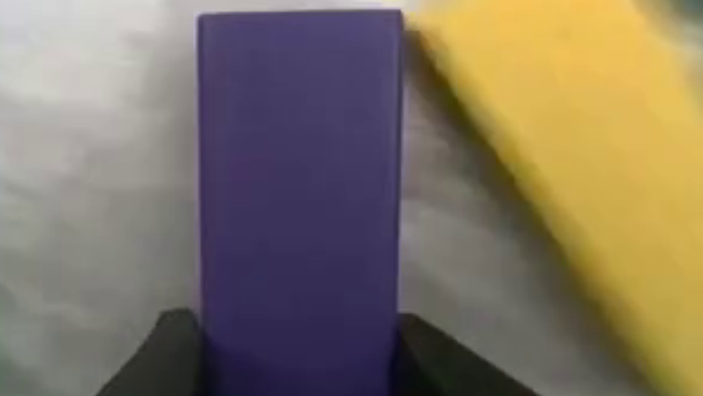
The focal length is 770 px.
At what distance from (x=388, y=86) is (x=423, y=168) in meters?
0.028

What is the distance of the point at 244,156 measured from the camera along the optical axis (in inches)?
3.57

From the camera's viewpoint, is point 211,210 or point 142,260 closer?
point 211,210

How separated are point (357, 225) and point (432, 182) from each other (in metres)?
0.028

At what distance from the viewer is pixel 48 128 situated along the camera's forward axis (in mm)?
108

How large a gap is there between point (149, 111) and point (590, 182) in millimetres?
60

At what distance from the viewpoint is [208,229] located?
9.1 cm

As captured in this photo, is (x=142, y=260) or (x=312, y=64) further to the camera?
(x=142, y=260)

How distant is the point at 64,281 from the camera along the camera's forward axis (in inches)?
4.39

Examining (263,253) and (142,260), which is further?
(142,260)

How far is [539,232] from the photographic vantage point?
0.400 ft

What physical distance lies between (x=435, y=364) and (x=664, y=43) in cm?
4.8

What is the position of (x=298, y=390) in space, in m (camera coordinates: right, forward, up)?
(-0.007, 0.095, -0.024)

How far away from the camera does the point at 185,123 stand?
11.1cm

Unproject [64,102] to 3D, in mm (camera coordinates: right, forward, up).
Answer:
(-42, 107, 14)

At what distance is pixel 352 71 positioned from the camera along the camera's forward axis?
0.298ft

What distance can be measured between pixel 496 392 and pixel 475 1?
48 millimetres

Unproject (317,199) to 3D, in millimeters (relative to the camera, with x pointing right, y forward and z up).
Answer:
(-4, 92, 0)

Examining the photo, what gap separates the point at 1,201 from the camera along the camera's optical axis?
108 millimetres

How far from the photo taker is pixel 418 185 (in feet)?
0.387
